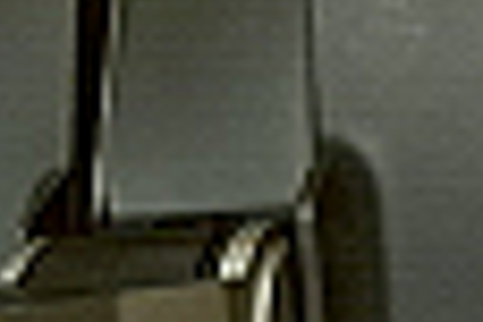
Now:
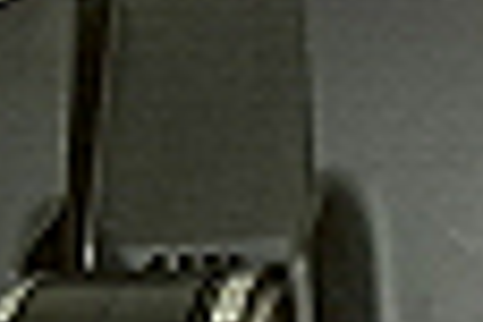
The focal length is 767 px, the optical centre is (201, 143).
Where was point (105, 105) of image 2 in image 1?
[109, 71]
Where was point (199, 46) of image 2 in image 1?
[201, 9]
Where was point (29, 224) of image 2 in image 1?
[35, 190]
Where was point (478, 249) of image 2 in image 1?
out of view
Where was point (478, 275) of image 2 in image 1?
out of view
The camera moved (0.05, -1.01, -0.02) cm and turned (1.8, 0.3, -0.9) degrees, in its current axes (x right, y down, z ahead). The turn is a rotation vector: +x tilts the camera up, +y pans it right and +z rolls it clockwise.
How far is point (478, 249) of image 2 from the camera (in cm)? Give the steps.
In image 1: out of view, so can't triangulate
Depth ≈ 42.4 cm
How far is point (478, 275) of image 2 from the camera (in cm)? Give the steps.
In image 1: out of view, so can't triangulate
Depth ≈ 42.1 cm
